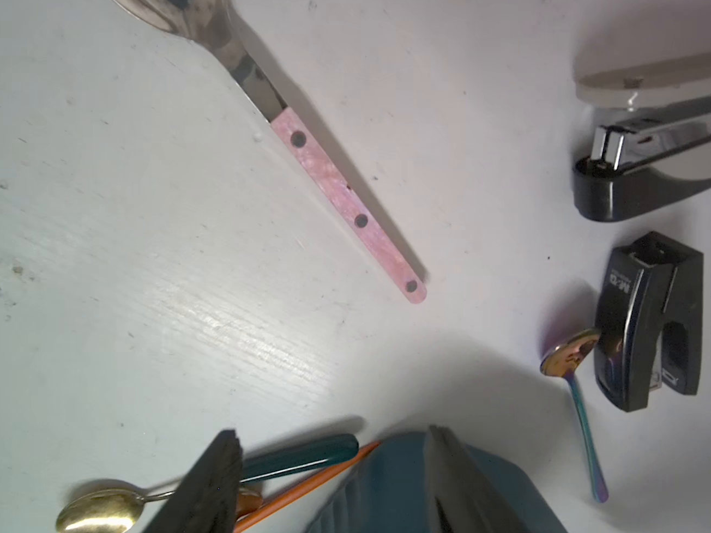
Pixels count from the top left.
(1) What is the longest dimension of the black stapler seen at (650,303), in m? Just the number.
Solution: 0.100
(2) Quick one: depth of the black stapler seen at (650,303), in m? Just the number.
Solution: 0.196
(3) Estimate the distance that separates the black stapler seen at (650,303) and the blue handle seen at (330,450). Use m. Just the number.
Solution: 0.196
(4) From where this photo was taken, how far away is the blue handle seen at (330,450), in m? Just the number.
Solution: 0.224
